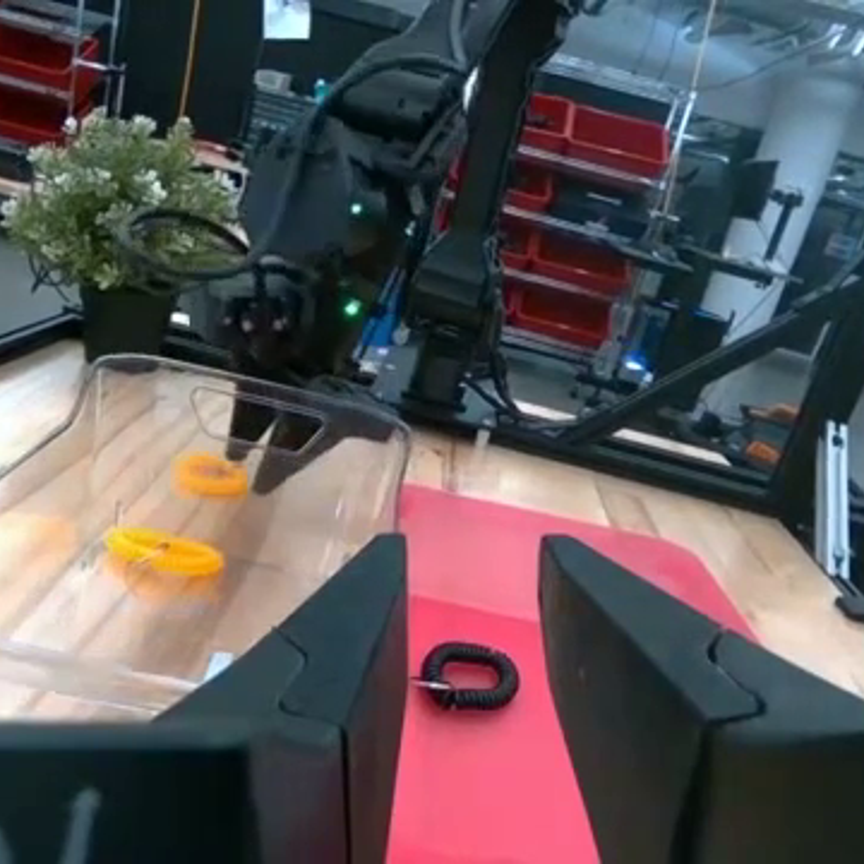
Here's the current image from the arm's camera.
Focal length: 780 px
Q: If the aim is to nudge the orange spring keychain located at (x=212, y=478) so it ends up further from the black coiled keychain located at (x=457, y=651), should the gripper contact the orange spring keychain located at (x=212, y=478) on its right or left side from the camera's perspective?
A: right
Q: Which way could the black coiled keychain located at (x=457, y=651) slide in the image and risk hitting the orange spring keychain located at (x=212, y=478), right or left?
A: left
